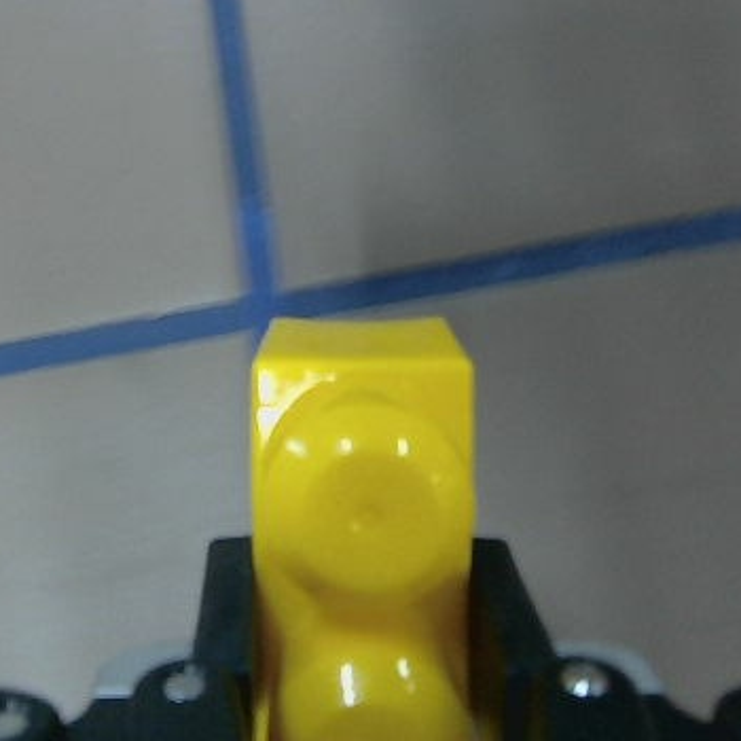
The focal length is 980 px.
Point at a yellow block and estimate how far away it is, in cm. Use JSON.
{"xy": [363, 403], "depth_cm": 12.9}
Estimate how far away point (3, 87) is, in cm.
31.0
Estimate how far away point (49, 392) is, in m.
0.301
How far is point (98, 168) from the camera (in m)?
0.306
